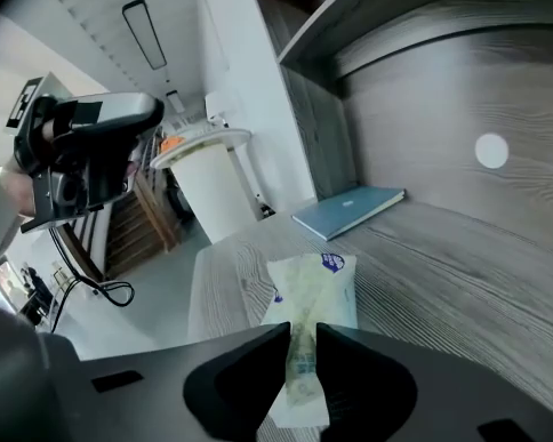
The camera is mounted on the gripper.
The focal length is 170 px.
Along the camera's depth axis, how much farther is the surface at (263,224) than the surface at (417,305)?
316 mm
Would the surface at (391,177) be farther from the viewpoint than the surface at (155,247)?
no
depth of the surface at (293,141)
683 mm
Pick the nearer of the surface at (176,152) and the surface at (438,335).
the surface at (438,335)
